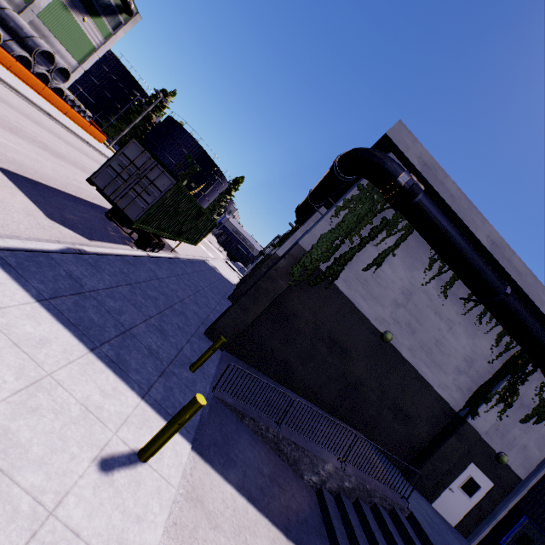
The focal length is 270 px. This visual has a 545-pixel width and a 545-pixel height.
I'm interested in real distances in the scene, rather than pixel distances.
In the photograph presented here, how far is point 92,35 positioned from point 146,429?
46172 mm

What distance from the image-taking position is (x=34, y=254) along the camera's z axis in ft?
18.8

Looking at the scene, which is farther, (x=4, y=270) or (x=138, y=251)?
(x=138, y=251)

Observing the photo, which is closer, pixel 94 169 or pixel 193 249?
pixel 94 169

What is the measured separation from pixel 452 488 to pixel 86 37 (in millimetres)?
51737

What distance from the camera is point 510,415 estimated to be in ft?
37.6

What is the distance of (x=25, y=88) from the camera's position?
21.4 m

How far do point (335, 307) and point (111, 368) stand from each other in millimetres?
8192

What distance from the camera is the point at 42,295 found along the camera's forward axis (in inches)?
196

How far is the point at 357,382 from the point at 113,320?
9354 mm

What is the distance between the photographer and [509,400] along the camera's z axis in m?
11.2

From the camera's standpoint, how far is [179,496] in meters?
4.04

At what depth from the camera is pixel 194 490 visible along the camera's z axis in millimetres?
4340

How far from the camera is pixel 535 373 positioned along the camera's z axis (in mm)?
11250

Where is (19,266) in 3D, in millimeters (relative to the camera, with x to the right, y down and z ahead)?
(-4703, -103, 5059)

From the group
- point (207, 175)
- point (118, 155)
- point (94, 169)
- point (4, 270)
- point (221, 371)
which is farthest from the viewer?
point (207, 175)

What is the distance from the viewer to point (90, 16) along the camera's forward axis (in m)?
31.0

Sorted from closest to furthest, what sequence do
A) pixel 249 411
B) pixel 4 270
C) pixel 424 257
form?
pixel 4 270 < pixel 249 411 < pixel 424 257

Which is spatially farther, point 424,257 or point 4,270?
point 424,257

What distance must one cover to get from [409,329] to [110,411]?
10826 mm

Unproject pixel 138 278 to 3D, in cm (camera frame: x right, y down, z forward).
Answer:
(-456, 22, 927)

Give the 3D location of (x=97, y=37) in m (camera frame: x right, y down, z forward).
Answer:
(-21.37, -28.65, 33.28)

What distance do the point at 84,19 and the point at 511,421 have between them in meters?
50.2
